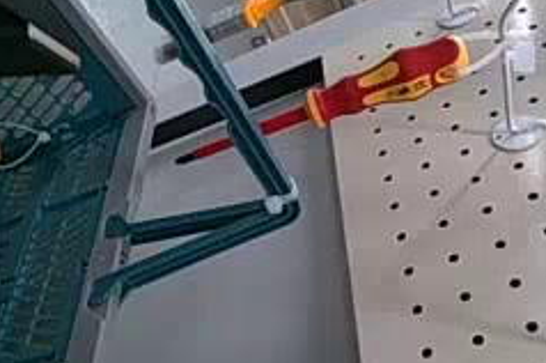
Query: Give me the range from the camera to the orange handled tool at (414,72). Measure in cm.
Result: Roughly 28.8 cm
